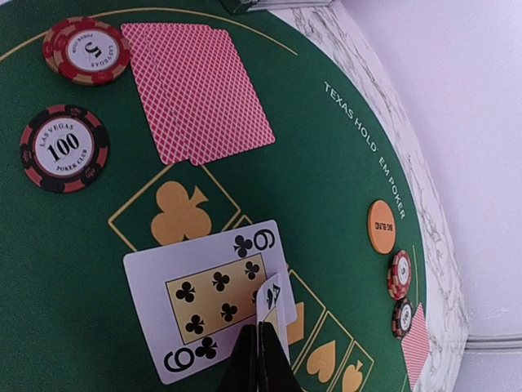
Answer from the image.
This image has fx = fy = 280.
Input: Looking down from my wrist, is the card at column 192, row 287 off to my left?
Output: yep
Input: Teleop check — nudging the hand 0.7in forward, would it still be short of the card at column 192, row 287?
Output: yep
